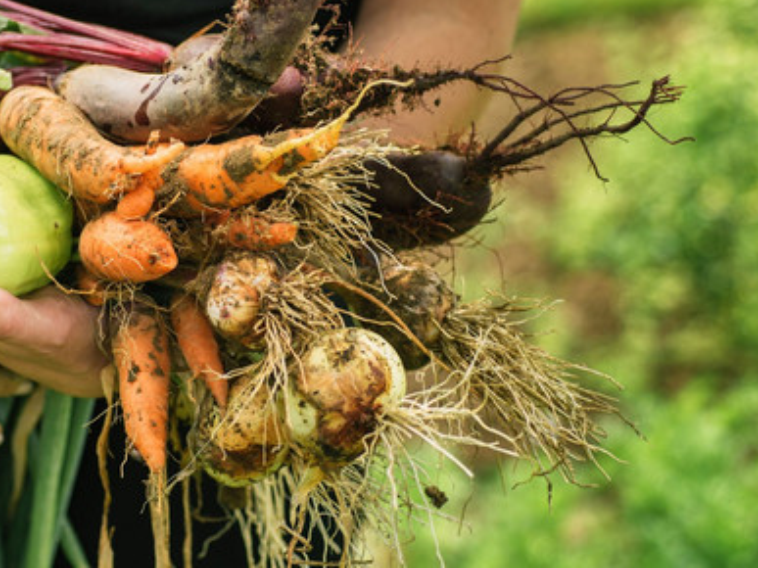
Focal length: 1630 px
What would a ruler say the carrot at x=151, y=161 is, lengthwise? I'd guess 15.2 cm.
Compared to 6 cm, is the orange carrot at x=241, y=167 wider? No
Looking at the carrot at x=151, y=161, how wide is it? It's about 3.3 cm across.
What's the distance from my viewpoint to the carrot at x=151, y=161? Somewhere near 74.1 cm.
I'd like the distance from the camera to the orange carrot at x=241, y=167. I'd say 74.1 cm.
